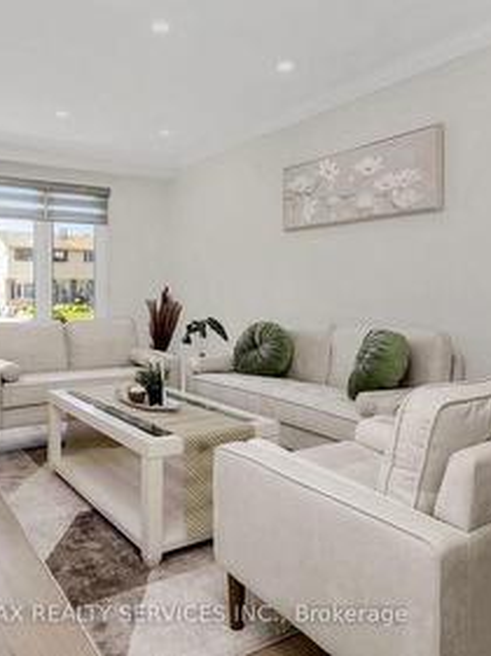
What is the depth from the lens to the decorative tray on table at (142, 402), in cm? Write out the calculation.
Edge pixels: (115, 395), (180, 408)
Real size parallel to the image plane ≈ 36.4 cm
Apparent size = √((180 − 115)² + (408 − 395)²) = 66 px
Focal length ≈ 500 px
Depth = focal length × real size / apparent size = 500 × 36.4 / 66 = 275.8 cm
